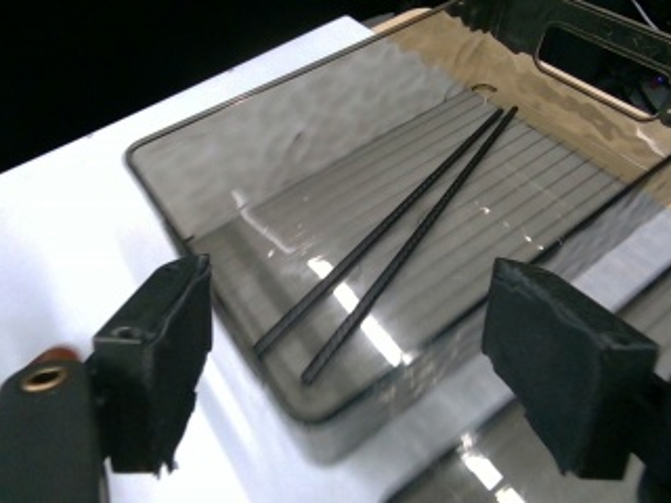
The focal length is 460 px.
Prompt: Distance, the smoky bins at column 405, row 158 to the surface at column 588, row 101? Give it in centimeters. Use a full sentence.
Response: The distance separating the smoky bins at column 405, row 158 and the surface at column 588, row 101 is roughly 11.5 cm.

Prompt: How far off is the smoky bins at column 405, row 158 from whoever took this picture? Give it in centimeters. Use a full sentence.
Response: The smoky bins at column 405, row 158 has a depth from the camera of 29.9 cm.

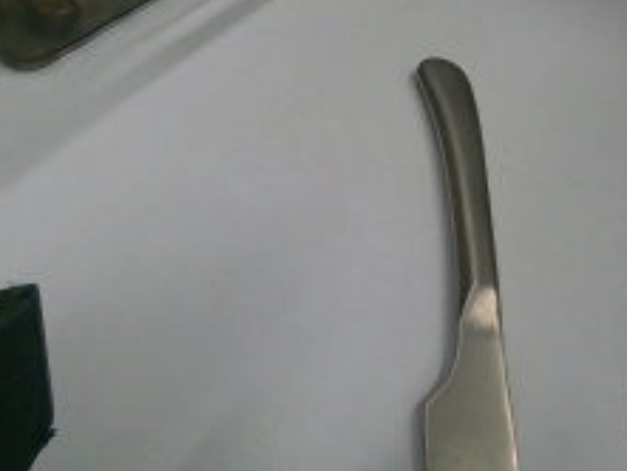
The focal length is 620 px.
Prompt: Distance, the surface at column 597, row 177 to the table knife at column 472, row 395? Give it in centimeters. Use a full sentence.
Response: The distance separating the surface at column 597, row 177 and the table knife at column 472, row 395 is roughly 10.4 cm.

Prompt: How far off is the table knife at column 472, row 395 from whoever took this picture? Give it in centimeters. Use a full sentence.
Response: The table knife at column 472, row 395 has a depth from the camera of 14.7 cm.

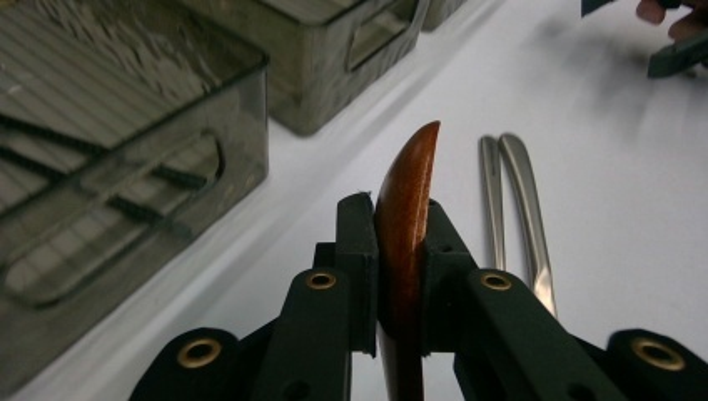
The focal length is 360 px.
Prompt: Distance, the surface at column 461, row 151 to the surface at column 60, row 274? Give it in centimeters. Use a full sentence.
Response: The distance separating the surface at column 461, row 151 and the surface at column 60, row 274 is roughly 23.4 cm.

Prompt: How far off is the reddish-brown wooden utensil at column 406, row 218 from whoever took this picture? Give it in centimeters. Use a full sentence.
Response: The reddish-brown wooden utensil at column 406, row 218 has a depth from the camera of 8.4 cm.

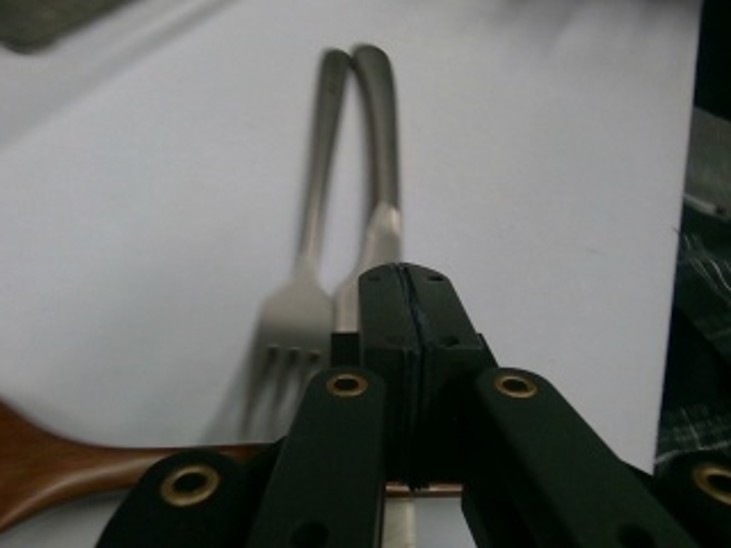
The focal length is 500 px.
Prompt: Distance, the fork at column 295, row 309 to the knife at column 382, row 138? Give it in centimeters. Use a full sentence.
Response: The distance separating the fork at column 295, row 309 and the knife at column 382, row 138 is roughly 8.8 cm.

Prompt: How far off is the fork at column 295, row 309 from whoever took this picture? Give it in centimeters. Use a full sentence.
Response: The fork at column 295, row 309 has a depth from the camera of 15.1 cm.

